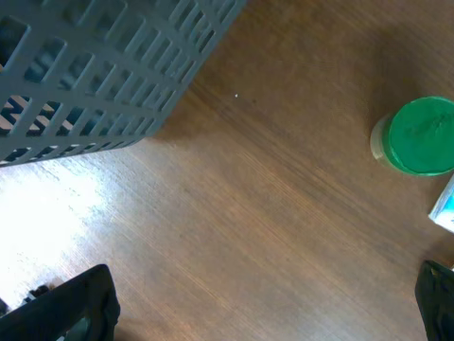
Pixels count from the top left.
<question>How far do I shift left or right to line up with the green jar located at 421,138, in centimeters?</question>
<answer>Roughly 12.7 centimeters to the right for the green jar located at 421,138.</answer>
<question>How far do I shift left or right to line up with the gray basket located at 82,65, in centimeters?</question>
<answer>Roughly 11.5 centimeters to the left for the gray basket located at 82,65.</answer>
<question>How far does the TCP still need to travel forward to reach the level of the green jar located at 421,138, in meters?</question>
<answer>Something like 0.169 meters.</answer>
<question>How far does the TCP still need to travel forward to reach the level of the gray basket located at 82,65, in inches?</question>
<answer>Something like 5.0 inches.</answer>
